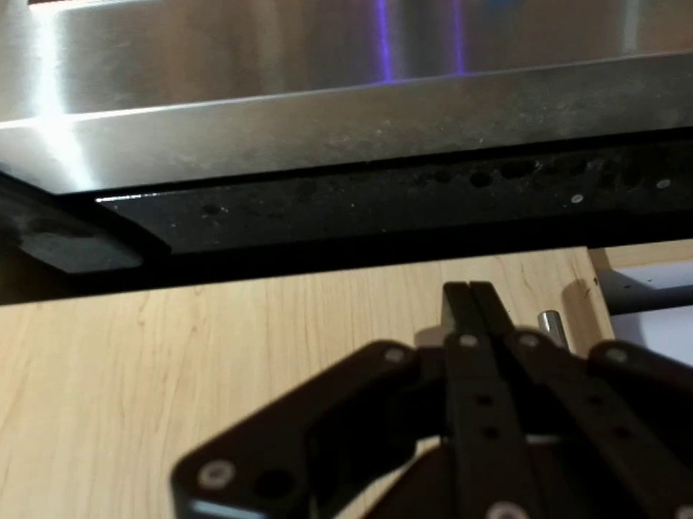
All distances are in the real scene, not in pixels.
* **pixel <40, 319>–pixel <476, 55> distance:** 29.7cm
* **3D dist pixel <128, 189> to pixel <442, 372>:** 27.0cm
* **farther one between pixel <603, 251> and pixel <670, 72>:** Pixel <603, 251>
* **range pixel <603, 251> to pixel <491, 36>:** 15.1cm
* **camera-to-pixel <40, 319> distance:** 33.0cm
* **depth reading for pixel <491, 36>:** 28.2cm
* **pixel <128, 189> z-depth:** 33.1cm
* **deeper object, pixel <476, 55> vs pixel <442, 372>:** Pixel <476, 55>
